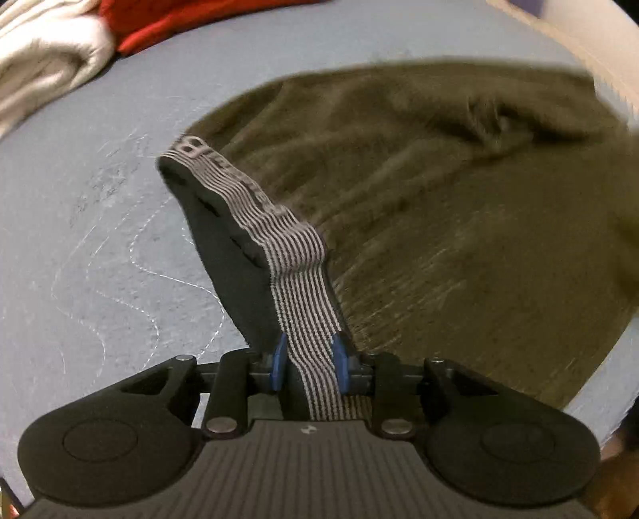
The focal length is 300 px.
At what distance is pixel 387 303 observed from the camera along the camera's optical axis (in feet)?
0.619

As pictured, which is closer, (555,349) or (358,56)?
(555,349)

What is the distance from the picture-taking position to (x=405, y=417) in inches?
2.58

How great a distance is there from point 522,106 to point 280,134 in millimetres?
276

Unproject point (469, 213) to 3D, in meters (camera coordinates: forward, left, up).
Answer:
(0.220, -0.131, 0.046)

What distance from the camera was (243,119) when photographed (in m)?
0.265

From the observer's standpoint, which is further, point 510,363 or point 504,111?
point 504,111

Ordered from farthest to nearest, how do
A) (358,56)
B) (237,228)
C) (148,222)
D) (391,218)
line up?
(358,56) → (148,222) → (391,218) → (237,228)

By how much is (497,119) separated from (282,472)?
0.341 metres

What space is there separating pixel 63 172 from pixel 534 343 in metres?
0.586

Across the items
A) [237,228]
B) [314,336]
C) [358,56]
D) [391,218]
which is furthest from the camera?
[358,56]

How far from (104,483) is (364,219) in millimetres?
206

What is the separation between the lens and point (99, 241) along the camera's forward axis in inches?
9.88

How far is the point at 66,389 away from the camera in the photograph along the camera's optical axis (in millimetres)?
183

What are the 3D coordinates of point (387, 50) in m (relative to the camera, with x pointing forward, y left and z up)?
(0.413, -0.136, 0.387)

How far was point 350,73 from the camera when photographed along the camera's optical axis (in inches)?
11.52

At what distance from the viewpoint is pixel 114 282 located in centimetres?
23.0

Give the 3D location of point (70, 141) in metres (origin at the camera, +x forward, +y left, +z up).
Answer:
(0.348, 0.405, 0.216)

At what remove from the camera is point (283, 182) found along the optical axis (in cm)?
23.2

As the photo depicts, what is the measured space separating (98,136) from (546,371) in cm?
60.2

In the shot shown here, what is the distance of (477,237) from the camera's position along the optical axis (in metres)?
0.210

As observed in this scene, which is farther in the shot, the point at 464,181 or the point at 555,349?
the point at 464,181

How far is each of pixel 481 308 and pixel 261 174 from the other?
199mm
